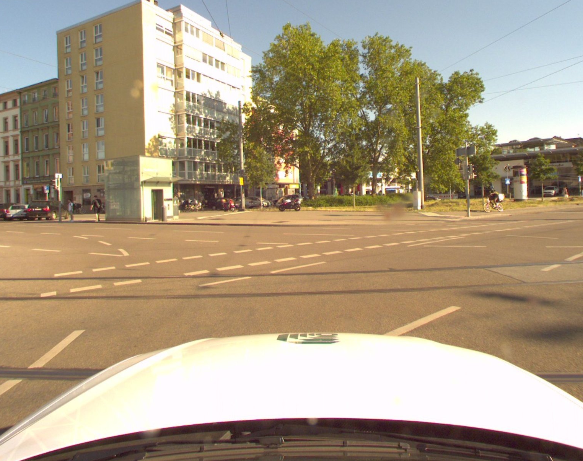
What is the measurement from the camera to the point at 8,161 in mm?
52840

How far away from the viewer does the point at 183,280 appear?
708cm

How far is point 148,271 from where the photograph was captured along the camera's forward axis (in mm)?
8132

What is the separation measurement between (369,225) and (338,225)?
154cm

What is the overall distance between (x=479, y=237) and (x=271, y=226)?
396 inches

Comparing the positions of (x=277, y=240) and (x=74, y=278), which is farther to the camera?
(x=277, y=240)

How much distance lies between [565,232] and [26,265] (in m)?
15.4

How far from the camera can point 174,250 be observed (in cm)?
1066

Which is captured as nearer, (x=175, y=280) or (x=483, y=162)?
(x=175, y=280)

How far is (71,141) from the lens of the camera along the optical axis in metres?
45.3

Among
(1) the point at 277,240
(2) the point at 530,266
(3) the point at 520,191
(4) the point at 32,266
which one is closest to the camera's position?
(2) the point at 530,266

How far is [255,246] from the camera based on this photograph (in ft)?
35.8

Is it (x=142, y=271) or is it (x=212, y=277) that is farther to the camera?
(x=142, y=271)

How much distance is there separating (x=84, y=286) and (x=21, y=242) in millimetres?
10056

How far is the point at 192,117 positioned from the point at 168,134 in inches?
193

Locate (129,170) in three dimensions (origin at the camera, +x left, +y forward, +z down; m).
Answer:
(10.53, 24.13, -3.88)

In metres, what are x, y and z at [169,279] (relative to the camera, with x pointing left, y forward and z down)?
(2.29, 7.20, 0.89)

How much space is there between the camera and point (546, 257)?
25.4 ft

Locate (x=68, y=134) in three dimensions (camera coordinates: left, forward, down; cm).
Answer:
(2777, 4607, -1188)

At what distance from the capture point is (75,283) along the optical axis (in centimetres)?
729

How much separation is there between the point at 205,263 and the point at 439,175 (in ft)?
157

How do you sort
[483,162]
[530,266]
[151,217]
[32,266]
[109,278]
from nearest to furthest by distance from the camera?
[530,266]
[109,278]
[32,266]
[151,217]
[483,162]

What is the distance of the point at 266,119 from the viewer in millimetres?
37706
